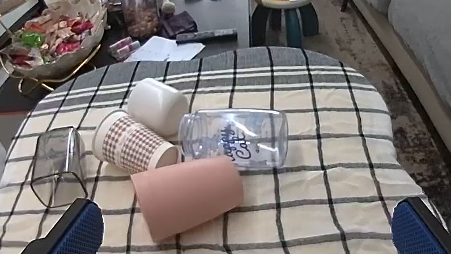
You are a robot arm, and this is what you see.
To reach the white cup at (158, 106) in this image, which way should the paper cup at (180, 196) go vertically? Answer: up
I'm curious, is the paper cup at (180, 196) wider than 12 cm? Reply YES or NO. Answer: NO
